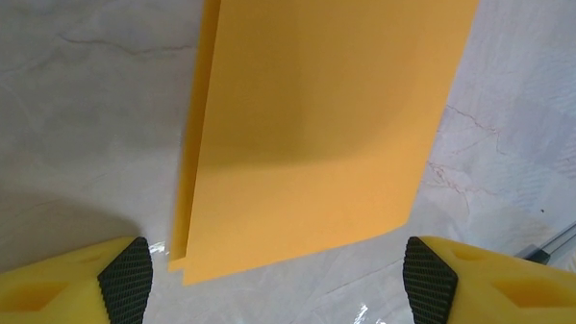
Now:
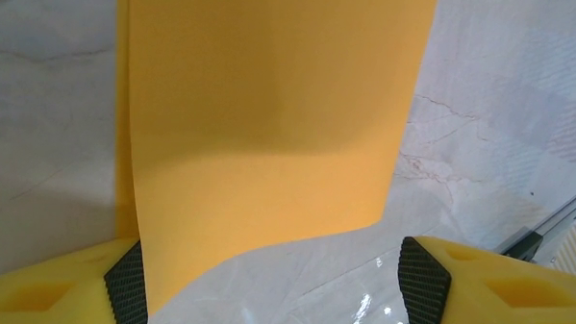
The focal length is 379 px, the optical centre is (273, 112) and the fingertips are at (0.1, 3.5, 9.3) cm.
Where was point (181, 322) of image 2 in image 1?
[218, 310]
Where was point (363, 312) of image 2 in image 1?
[377, 316]
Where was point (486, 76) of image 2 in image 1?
[509, 91]
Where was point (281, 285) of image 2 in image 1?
[309, 281]
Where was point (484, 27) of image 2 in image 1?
[511, 44]
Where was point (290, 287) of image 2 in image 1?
[316, 285]
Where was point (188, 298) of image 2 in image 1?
[227, 287]
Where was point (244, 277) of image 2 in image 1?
[277, 271]
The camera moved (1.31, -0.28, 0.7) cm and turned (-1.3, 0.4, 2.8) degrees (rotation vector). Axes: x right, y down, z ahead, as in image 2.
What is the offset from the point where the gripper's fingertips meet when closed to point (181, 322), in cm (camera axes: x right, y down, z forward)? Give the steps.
Match in image 1: (218, 310)
Lens distortion: small
Without the rotation = (218, 310) rotated by (1.3, -0.4, -2.8) degrees = (225, 302)
Disparity in x = 225 - 181 = 44 px
Pixels from centre = 225 - 273 = -48 px
Depth = (focal length * move right - pixels from centre * move ahead) / disparity = (379 * 1.31 - (-48) * 0.7) / 44 = (496.49 - (-33.6)) / 44 = 530.09 / 44 = 12.0 cm
Right of the camera = (x - centre x) * depth / focal length = (181 - 273) * 12.0 / 379 = -2.9 cm
Down from the camera = (y - centre y) * depth / focal length = (322 - 112) * 12.0 / 379 = 6.6 cm
Offset = (right, down, depth) - fingertips = (-2.9, 6.6, 12.0) - (0.1, 3.5, 9.3) = (-3.0, 3.1, 2.7) cm
Would closing now pinch that exact spot? no
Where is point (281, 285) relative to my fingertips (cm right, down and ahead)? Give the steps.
Match in image 1: (309, 281)
Lens distortion: small
Without the rotation = (309, 281) rotated by (1.3, -0.4, -2.8) degrees = (314, 269)
Disparity in x = 314 - 281 = 33 px
Pixels from centre = 314 - 273 = 41 px
Depth = (focal length * move right - pixels from centre * move ahead) / disparity = (379 * 1.31 - 41 * 0.7) / 33 = (496.49 - 28.7) / 33 = 467.79 / 33 = 14.2 cm
Right of the camera = (x - centre x) * depth / focal length = (281 - 273) * 14.2 / 379 = 0.3 cm
Down from the camera = (y - centre y) * depth / focal length = (285 - 112) * 14.2 / 379 = 6.5 cm
Offset = (right, down, depth) - fingertips = (0.3, 6.5, 14.2) - (0.1, 3.5, 9.3) = (0.2, 3.0, 4.9) cm
Would closing now pinch that exact spot? no
